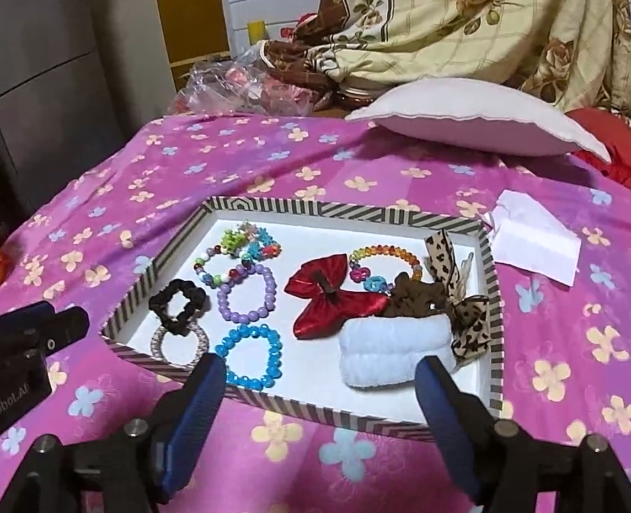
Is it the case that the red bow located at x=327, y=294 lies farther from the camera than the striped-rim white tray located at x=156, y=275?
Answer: No.
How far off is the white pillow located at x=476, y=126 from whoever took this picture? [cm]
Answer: 44.0
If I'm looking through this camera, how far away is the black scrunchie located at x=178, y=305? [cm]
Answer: 32.6
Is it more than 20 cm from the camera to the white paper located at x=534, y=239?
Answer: Yes.
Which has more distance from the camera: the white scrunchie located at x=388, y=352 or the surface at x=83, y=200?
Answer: surface at x=83, y=200
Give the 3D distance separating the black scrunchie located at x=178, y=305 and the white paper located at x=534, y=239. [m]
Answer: 0.396
